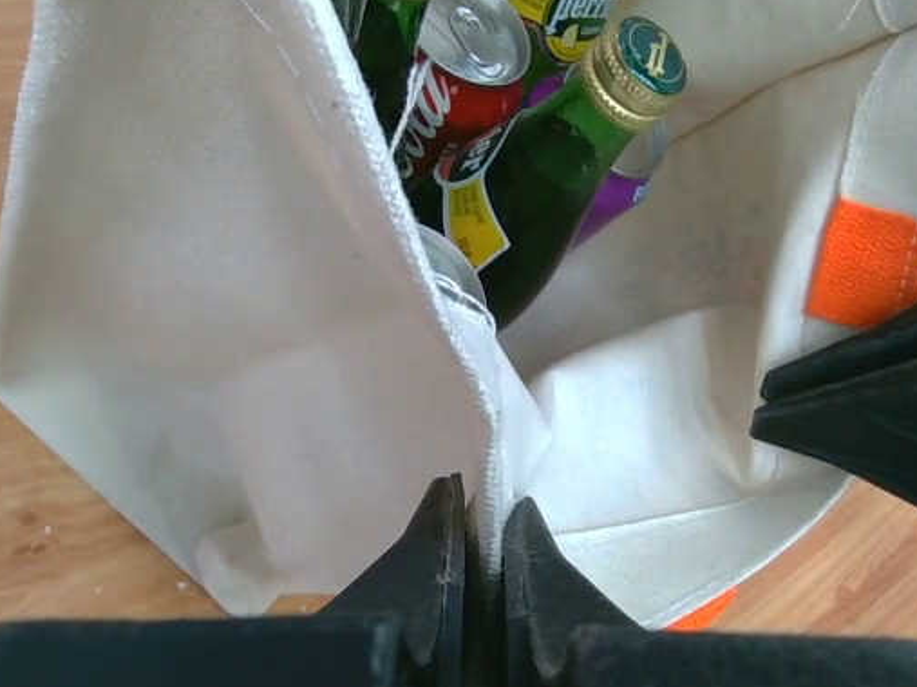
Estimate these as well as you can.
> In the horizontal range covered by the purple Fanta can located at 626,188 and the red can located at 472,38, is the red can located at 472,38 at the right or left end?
left
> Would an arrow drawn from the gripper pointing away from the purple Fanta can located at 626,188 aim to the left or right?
left
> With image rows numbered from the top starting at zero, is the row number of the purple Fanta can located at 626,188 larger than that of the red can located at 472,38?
yes
